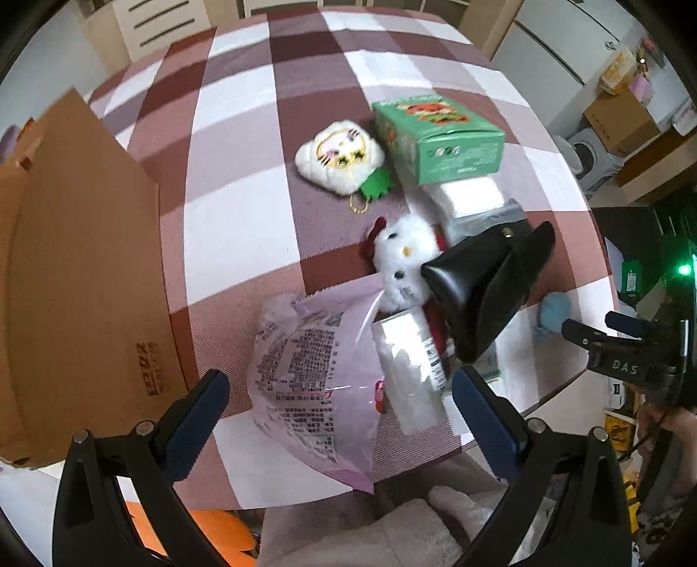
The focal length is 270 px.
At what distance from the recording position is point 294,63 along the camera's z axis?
0.743ft

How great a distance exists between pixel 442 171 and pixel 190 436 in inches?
7.66

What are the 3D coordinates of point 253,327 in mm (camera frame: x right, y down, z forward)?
(-59, 24, 172)

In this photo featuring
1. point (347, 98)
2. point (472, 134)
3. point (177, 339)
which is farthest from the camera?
point (347, 98)

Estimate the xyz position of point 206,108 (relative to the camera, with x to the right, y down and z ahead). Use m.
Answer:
(-0.147, -0.199, 0.212)

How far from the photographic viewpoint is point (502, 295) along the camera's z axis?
0.137m

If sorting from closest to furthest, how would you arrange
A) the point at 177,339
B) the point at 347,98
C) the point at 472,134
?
the point at 472,134, the point at 177,339, the point at 347,98

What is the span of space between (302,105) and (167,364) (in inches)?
9.84

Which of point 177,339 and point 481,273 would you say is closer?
point 481,273

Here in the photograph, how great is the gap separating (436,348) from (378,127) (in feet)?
0.605

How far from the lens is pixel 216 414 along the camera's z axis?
84 mm

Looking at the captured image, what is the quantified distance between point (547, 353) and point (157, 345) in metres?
0.294

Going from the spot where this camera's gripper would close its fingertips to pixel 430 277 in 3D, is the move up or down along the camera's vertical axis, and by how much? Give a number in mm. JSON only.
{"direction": "up", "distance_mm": 43}

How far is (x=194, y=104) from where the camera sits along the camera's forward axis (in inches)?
8.46

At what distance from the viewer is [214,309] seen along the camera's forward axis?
0.174 meters

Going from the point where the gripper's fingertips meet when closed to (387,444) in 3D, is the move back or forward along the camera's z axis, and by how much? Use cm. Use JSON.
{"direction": "forward", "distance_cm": 2.7}

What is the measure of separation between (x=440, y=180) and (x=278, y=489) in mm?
247

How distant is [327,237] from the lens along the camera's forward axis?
18.4 cm

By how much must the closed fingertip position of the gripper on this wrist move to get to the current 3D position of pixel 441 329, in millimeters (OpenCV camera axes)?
(67, -10, 39)

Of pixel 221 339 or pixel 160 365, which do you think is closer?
pixel 160 365

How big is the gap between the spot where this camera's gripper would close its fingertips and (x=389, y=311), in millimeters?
55

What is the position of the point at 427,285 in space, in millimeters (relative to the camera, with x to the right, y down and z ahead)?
(52, -4, 159)

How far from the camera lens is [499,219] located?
16.5 centimetres

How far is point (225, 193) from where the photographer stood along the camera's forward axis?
0.191m

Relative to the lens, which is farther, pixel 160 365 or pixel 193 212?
pixel 193 212

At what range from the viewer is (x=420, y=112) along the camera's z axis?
0.543 ft

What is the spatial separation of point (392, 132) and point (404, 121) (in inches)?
0.65
